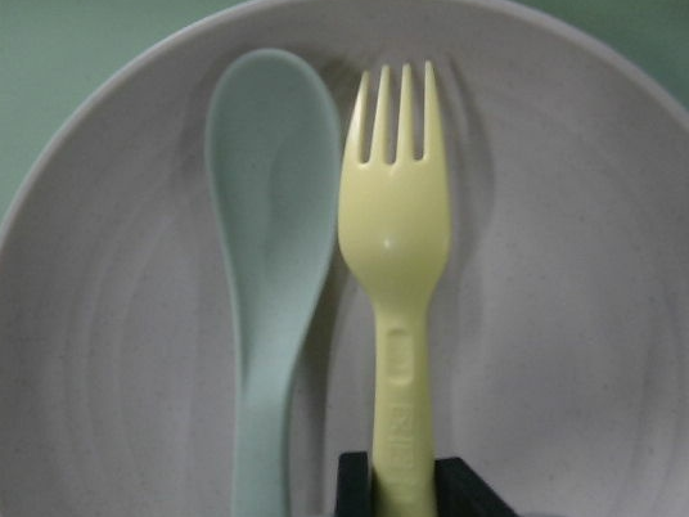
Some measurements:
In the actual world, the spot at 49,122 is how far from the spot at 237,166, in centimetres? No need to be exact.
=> 6 cm
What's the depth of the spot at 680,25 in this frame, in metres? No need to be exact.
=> It's roughly 0.16 m from the lens.
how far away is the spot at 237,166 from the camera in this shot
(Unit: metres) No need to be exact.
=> Depth: 0.16 m.
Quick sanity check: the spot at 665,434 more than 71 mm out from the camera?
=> yes
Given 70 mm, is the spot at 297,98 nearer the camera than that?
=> no
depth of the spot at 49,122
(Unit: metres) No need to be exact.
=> Roughly 0.18 m.
